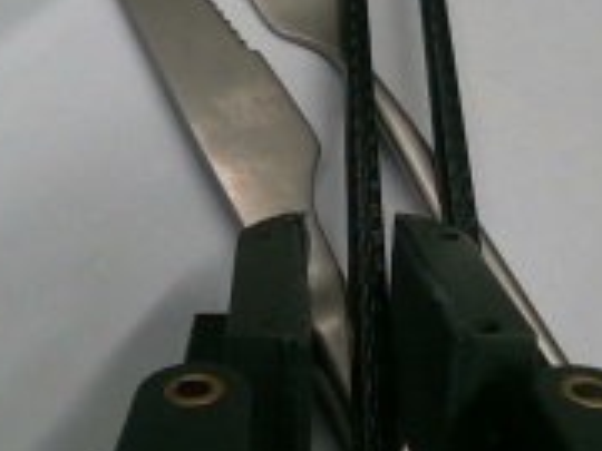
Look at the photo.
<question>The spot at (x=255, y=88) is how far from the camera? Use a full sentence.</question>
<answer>The photo places the spot at (x=255, y=88) at a depth of 14.0 centimetres.</answer>
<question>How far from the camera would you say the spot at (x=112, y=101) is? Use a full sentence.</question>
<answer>The range from the camera to the spot at (x=112, y=101) is 13.7 centimetres.</answer>
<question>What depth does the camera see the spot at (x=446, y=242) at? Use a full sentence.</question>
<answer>The depth of the spot at (x=446, y=242) is 9.1 centimetres.</answer>
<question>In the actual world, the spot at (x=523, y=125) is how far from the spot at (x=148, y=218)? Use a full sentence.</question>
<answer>Measured point to point, the spot at (x=523, y=125) and the spot at (x=148, y=218) are 7.7 centimetres apart.</answer>
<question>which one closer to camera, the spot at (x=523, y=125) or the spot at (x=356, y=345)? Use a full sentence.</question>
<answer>The nearer to the camera, of the spot at (x=523, y=125) and the spot at (x=356, y=345), is the spot at (x=356, y=345).</answer>
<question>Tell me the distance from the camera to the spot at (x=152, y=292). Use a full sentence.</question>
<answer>The distance between the camera and the spot at (x=152, y=292) comes out to 12.0 centimetres.</answer>
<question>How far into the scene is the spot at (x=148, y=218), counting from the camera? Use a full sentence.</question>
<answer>The distance between the lens and the spot at (x=148, y=218) is 12.6 centimetres.</answer>
